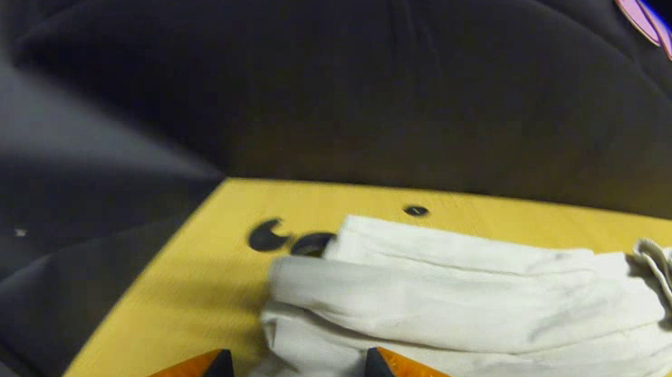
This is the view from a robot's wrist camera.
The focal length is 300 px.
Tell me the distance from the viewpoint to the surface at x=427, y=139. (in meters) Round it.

0.29

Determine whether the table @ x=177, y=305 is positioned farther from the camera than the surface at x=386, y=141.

no

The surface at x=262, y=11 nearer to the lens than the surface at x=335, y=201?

yes

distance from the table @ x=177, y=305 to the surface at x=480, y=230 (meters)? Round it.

0.29

